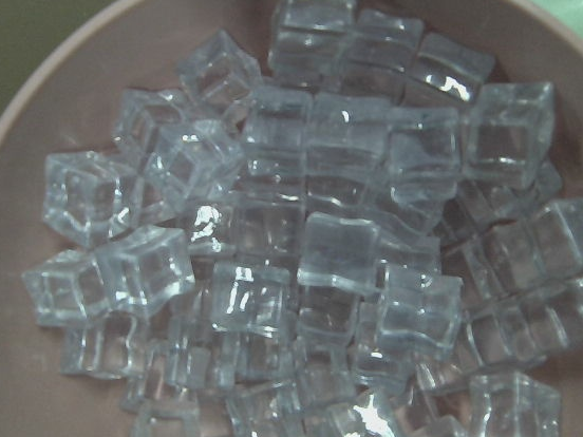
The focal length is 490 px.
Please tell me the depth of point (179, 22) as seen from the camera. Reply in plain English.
From the viewpoint of this photo, point (179, 22) is 142 millimeters away.
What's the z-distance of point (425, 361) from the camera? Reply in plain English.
Looking through the camera, point (425, 361) is about 171 millimeters away.
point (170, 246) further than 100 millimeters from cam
Yes
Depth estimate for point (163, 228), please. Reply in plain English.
In camera coordinates, point (163, 228) has a depth of 165 millimeters.
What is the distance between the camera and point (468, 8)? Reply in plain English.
Point (468, 8) sits 130 millimeters from the camera.
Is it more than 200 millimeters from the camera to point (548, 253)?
No
